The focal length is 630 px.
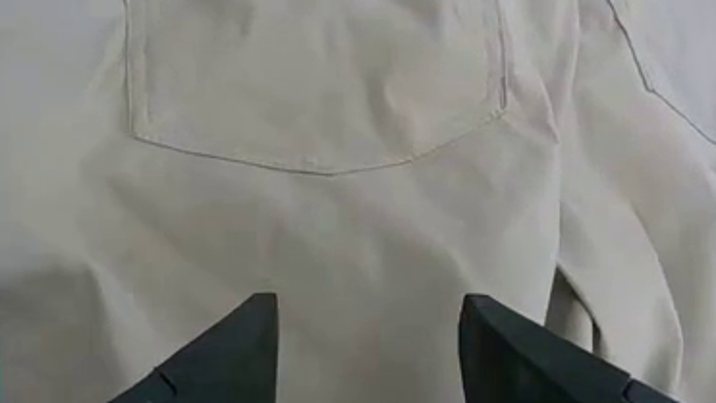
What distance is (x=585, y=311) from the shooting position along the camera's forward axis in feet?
0.757

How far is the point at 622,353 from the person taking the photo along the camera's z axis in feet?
0.746

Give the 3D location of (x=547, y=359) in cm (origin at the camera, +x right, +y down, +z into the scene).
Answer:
(2.3, 2.0, 8.1)

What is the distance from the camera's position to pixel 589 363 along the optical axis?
0.080 meters

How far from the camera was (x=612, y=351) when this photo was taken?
0.226m

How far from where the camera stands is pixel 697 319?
249 millimetres

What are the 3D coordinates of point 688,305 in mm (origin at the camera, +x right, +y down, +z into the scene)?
(124, 40, 250)

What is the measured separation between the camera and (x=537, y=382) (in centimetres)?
7.7

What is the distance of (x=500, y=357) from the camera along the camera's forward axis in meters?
0.087

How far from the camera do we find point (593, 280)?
235 mm

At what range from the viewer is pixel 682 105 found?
280mm

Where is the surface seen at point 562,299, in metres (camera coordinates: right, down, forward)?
(0.072, 0.035, 0.230)
